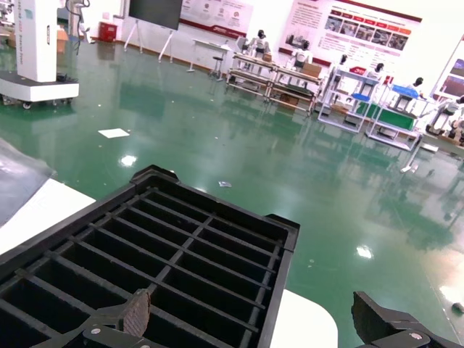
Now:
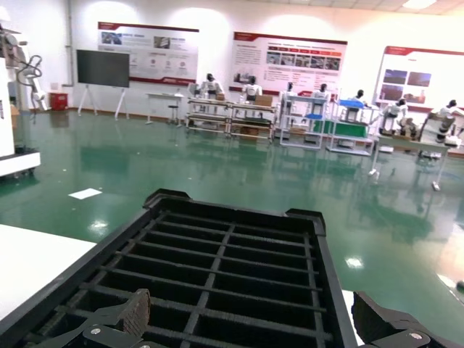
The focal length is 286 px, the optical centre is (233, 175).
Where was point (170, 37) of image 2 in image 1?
out of view
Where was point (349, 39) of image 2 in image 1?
[425, 16]
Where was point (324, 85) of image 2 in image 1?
[381, 65]
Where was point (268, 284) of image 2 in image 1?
[216, 290]
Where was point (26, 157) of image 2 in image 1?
[66, 86]
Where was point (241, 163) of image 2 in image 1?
[272, 132]
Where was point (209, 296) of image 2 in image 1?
[155, 290]
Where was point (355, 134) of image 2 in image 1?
[400, 125]
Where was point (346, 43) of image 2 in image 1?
[420, 20]
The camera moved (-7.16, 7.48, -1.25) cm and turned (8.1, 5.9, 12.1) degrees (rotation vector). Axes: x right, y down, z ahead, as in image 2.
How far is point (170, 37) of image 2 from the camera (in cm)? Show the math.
Match in image 1: out of view, so can't triangulate
Depth ~ 642.8 cm
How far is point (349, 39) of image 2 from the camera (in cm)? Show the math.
Match in image 1: (425, 16)
Lens distortion: small
With the camera's turn undone = (425, 16) rotated by (-8.1, -5.9, -12.1) degrees = (345, 43)
Parallax in x = 345 - 349 = -4 px, too small to triangulate
Depth ~ 600.0 cm
